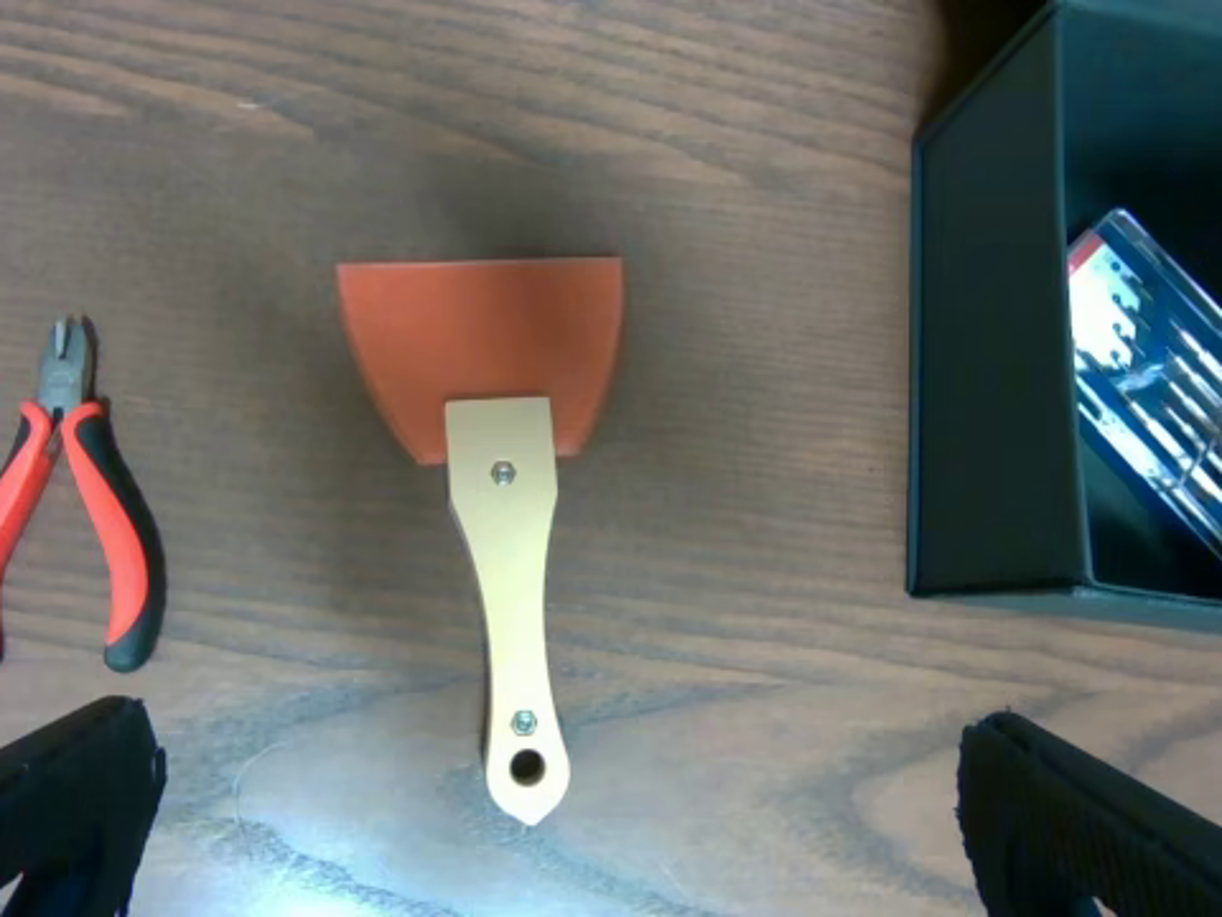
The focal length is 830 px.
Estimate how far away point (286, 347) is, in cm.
27.3
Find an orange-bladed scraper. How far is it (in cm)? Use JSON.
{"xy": [482, 334], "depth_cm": 27.4}
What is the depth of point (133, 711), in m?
0.092
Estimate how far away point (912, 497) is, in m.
0.290
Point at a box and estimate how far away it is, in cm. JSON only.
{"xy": [1164, 110], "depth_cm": 29.0}
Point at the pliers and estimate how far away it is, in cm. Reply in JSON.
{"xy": [62, 408], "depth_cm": 25.0}
